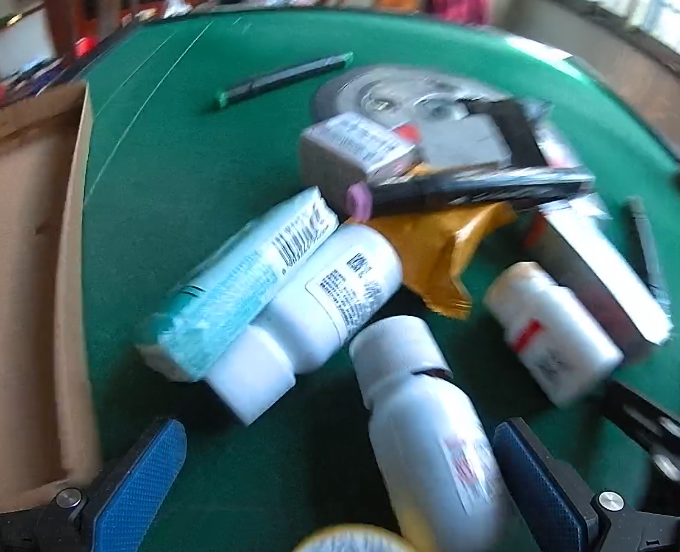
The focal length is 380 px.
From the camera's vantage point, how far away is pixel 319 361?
13.2 cm

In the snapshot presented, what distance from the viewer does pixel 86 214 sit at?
197 mm

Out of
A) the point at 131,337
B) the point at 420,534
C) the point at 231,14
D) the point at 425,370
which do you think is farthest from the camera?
the point at 231,14

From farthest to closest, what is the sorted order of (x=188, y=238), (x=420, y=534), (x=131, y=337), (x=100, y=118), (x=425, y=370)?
(x=100, y=118) → (x=188, y=238) → (x=131, y=337) → (x=425, y=370) → (x=420, y=534)

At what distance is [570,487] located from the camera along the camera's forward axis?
0.216 ft

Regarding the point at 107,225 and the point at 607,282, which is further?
the point at 107,225

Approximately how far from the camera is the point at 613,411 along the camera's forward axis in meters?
0.129

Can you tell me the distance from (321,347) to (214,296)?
0.042m

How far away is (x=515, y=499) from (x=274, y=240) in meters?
0.108

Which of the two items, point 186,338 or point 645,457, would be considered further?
point 645,457

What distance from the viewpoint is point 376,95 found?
0.999ft

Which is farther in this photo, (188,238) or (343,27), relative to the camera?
(343,27)

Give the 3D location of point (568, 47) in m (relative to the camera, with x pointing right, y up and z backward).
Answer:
(1.050, 1.114, -1.287)

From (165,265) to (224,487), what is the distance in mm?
111

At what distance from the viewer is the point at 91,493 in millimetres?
63

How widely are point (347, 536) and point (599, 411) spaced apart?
139mm

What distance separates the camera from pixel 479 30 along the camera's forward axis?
58.5cm

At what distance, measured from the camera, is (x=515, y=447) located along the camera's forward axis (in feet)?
0.289

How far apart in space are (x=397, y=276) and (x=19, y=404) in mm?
180

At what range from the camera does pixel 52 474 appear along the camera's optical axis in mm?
104

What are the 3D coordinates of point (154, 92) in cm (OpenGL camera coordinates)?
(-17.8, 18.5, -30.5)

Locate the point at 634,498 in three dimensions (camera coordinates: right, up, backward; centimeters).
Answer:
(14.2, -10.0, -11.3)

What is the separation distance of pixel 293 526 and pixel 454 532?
0.060 m
